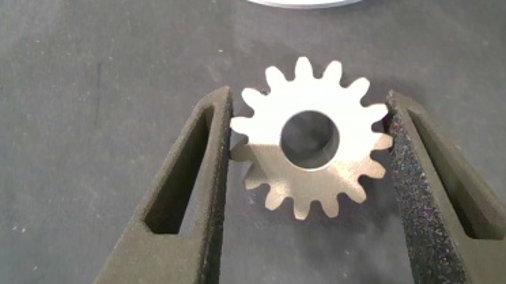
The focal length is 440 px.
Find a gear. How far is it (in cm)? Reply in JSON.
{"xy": [305, 181], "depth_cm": 12.2}
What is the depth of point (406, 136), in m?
0.10
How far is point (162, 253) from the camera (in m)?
0.07
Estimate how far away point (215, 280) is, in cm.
8.1
